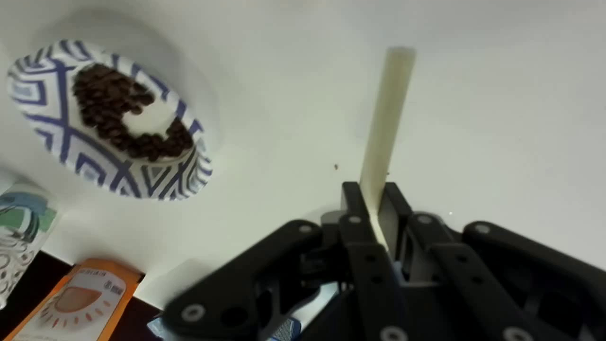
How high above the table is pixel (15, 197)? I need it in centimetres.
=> ~2.0 cm.
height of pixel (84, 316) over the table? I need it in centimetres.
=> ~7.9 cm.
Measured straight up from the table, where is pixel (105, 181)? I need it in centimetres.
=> ~3.2 cm.
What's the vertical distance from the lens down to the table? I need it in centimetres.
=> ~21.1 cm.
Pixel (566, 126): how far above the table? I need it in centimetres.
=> ~0.0 cm.
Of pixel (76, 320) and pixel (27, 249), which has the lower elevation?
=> Pixel (27, 249).
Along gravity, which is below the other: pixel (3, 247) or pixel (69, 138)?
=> Pixel (69, 138).
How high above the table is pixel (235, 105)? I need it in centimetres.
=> ~0.0 cm.
